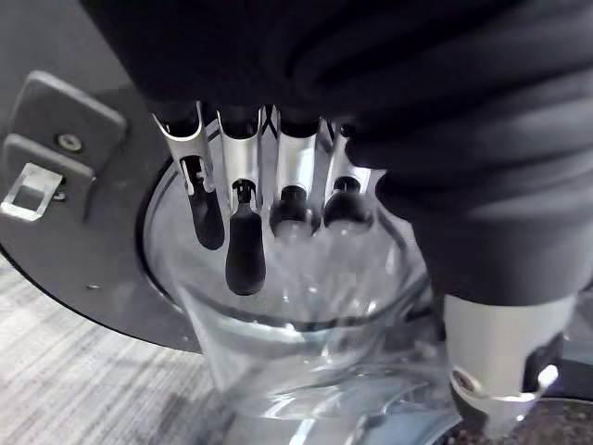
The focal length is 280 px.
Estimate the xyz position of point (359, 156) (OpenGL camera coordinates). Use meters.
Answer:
(0.015, 0.020, -0.072)

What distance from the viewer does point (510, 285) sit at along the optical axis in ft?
0.244

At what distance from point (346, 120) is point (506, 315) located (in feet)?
0.240

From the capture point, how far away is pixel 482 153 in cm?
5.3

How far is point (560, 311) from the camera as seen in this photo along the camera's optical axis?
0.255 feet

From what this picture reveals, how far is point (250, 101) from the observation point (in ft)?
0.250

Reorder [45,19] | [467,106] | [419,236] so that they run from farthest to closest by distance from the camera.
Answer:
[45,19], [419,236], [467,106]

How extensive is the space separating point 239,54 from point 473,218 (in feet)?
0.205

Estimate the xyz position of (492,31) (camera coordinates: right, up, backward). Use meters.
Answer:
(0.030, 0.032, -0.044)

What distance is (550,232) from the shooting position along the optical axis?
63 millimetres

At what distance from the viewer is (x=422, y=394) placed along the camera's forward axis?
25.1cm

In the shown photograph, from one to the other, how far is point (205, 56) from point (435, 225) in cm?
6.8

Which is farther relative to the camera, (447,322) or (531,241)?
(447,322)

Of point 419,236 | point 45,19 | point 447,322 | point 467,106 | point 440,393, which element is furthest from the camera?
point 440,393

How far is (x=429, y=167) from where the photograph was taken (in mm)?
61

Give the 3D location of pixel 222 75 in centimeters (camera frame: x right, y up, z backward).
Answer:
(-2.0, 3.8, -6.8)

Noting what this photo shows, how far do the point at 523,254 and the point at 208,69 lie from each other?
0.088 meters

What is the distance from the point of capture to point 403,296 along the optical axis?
252 millimetres

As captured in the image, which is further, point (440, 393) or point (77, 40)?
point (440, 393)

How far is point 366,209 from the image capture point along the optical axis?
5.09 inches

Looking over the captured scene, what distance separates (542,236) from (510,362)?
47 millimetres

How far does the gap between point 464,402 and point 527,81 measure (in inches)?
4.55

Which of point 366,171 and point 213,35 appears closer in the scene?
point 213,35
